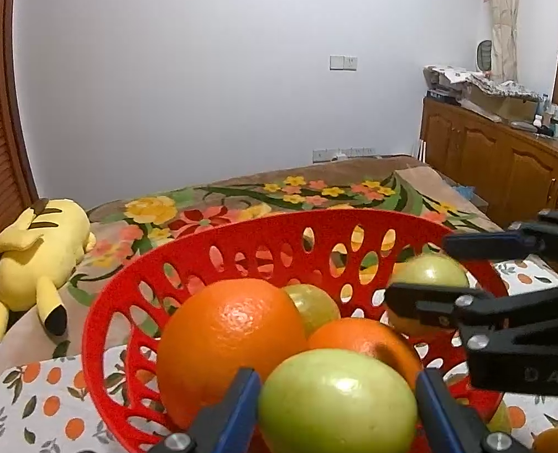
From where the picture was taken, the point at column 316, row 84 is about 192.3 centimetres away.
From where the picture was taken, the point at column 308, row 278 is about 29.1 centimetres away.
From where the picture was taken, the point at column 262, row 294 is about 16.8 centimetres away.
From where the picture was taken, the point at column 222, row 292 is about 16.5 centimetres away.
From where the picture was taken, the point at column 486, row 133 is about 153.5 centimetres away.
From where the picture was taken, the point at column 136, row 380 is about 17.0 centimetres away.
